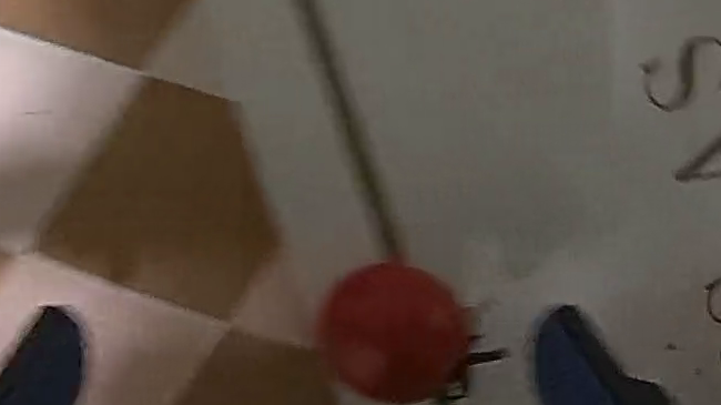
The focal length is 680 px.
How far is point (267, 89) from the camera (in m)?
0.15
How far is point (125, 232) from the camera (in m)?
0.15
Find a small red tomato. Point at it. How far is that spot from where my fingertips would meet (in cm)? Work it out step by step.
Where the fingertips would meet: pixel (303, 302), depth ≈ 13.1 cm
Small red tomato: pixel (396, 336), depth ≈ 12.4 cm
Forward = object depth − fingertip depth = 12.4 − 13.1 = -0.7 cm
Right of the fingertips ≈ 1.8 cm
Down from the fingertips ≈ 0.5 cm
Total distance = √(forward² + right² + down²) = √((-0.7)² + 1.8² + 0.5²) = 2.0 cm
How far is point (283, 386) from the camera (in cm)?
14.4
